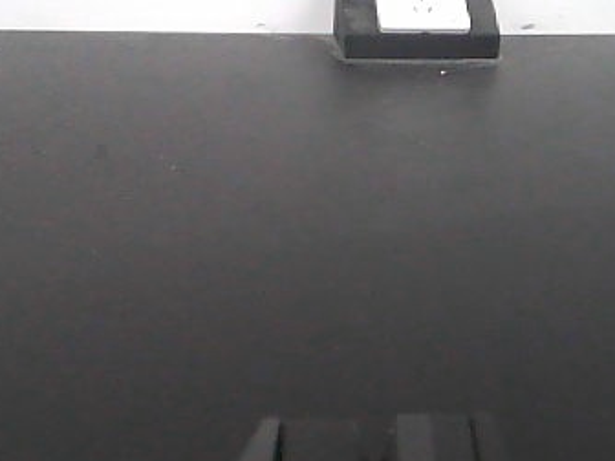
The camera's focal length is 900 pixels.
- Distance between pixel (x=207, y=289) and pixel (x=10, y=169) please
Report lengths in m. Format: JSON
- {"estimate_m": 0.20}
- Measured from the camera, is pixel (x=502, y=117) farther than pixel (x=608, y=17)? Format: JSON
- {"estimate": false}
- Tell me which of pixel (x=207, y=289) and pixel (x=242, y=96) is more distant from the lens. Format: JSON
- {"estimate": "pixel (x=242, y=96)"}
